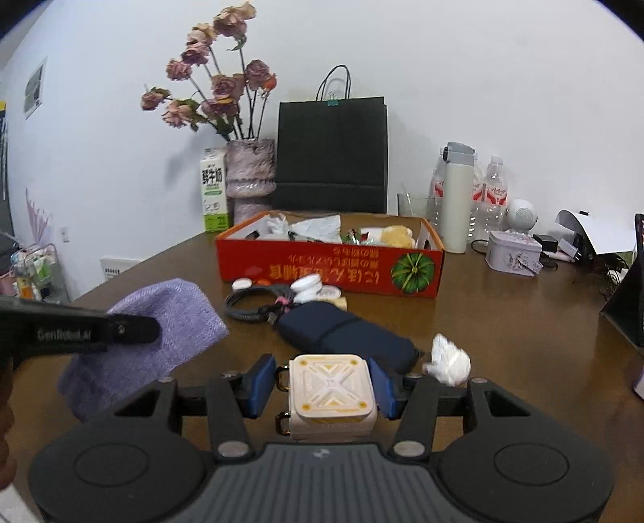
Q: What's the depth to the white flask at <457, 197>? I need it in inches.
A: 21.2 inches.
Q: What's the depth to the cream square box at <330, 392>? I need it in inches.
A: 4.7 inches.
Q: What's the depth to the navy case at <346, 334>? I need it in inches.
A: 10.4 inches.
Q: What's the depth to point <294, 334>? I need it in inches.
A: 11.2 inches.
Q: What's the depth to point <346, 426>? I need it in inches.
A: 4.4 inches.
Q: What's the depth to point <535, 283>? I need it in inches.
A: 17.5 inches.
